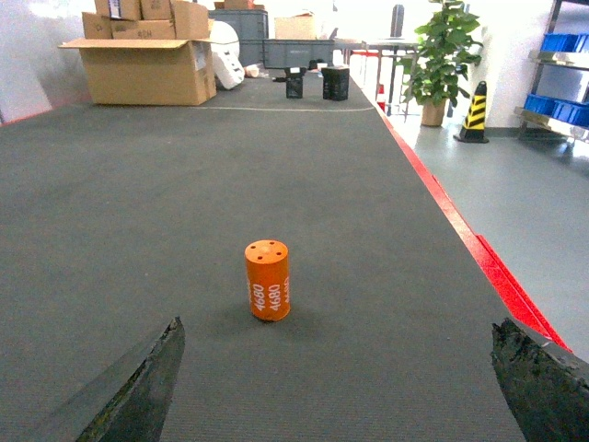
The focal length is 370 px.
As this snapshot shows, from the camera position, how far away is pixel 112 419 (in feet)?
0.22

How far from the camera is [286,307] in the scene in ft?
1.31

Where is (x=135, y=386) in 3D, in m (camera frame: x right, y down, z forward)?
(-0.033, 0.031, 0.074)

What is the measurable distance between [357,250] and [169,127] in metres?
0.89

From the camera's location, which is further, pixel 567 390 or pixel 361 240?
pixel 361 240

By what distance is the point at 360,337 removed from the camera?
0.38 m

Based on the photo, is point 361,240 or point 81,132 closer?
point 361,240

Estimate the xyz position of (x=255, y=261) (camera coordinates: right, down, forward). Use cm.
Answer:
(-4.4, 3.0, 36.0)

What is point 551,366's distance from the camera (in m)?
0.08

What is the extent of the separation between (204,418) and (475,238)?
17.42 inches

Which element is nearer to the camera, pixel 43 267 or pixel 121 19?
pixel 43 267

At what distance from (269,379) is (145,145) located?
2.822 ft

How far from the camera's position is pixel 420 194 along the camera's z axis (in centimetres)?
71.3

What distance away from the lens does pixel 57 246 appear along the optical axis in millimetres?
535

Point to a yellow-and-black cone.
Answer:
[475, 110]

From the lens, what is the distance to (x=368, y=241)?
21.57 inches

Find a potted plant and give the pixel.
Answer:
[440, 55]

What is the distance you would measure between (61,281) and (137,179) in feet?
1.19

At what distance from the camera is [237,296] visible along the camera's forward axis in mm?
431

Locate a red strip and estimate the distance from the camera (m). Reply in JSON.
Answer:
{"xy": [479, 248], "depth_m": 0.528}
